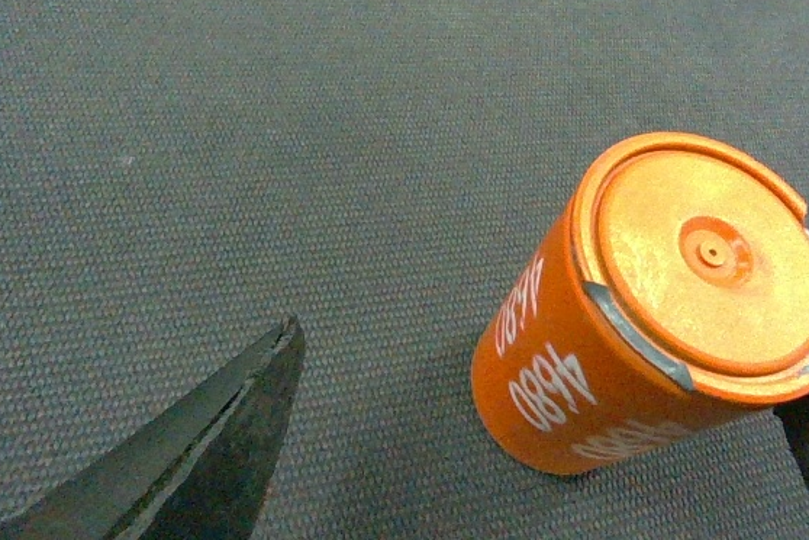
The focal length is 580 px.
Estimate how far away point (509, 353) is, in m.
0.119
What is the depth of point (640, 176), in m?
0.091
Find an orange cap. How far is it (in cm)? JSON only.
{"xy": [656, 307], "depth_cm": 7.9}
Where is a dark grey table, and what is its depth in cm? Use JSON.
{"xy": [287, 61], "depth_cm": 20.6}
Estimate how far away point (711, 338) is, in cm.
7.8
